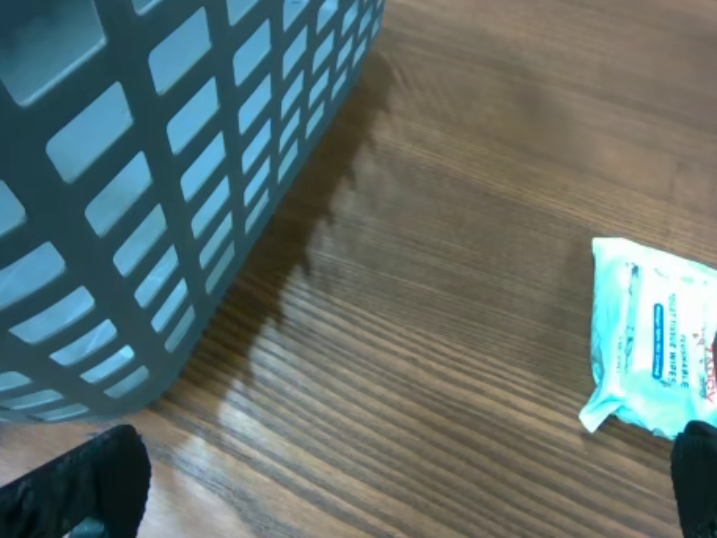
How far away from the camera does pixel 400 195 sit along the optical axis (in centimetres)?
34.0

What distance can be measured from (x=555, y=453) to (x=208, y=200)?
0.20m

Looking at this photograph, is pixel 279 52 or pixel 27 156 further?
pixel 279 52

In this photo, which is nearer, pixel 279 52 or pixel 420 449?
pixel 279 52

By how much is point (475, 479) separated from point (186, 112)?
0.665 ft

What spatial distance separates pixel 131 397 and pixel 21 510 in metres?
0.16

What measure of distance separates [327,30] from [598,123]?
0.25 meters

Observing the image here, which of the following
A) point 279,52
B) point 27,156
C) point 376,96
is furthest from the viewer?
point 376,96

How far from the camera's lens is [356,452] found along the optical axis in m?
0.25

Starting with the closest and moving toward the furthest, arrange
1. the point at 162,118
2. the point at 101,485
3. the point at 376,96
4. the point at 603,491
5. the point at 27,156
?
the point at 101,485 < the point at 27,156 < the point at 162,118 < the point at 603,491 < the point at 376,96

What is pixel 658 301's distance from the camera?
258mm

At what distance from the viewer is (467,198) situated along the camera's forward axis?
1.116 ft

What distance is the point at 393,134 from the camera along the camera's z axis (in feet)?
1.22

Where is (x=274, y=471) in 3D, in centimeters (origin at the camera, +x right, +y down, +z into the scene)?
(-3.9, 9.5, 24.5)

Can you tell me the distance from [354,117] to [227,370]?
207mm

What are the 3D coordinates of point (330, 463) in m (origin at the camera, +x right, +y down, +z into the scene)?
(-0.013, 0.093, 0.247)

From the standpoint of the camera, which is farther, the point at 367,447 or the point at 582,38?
the point at 582,38

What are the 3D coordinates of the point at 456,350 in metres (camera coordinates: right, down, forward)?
(0.055, 0.045, 0.280)

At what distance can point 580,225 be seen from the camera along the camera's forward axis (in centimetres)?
33.1

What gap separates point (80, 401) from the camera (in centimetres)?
19.6

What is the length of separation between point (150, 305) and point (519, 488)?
0.610 feet

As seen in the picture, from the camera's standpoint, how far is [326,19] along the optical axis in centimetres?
24.0

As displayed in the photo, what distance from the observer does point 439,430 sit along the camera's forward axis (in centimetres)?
25.6
